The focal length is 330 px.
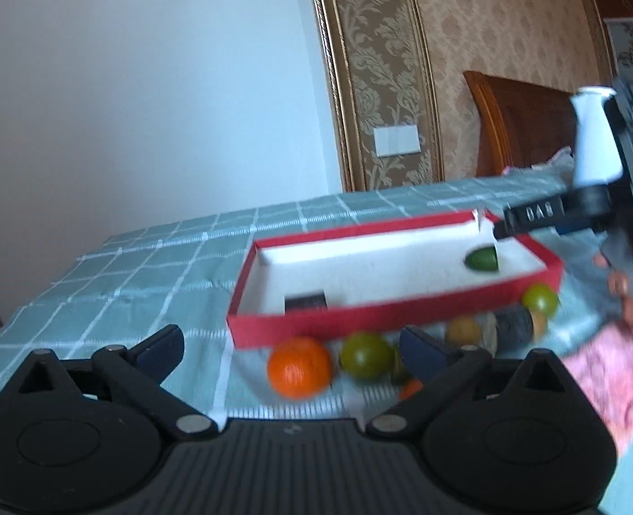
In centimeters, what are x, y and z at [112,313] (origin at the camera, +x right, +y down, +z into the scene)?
(-24.5, 7.0, 34.5)

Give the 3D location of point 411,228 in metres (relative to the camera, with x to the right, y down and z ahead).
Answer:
(0.127, -0.038, 0.429)

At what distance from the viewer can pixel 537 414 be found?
2.21 inches

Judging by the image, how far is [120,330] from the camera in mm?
309

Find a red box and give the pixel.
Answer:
(395, 311)

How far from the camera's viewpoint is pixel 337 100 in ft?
2.902

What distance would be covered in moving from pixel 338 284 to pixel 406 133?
2.722 feet

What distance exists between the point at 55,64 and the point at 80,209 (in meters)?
0.464

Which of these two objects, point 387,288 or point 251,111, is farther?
point 251,111

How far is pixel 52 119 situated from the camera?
675mm

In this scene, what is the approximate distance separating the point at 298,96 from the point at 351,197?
442 mm

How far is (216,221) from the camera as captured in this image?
2.254 ft

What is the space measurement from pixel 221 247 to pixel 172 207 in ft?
1.593

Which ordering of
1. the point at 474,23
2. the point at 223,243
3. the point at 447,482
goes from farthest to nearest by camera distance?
the point at 474,23
the point at 223,243
the point at 447,482

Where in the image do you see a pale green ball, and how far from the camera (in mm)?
[541, 302], 228 mm

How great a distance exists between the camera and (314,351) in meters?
0.208

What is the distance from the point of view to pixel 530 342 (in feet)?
0.687

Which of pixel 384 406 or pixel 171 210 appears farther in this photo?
pixel 171 210

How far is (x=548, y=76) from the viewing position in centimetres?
134.1
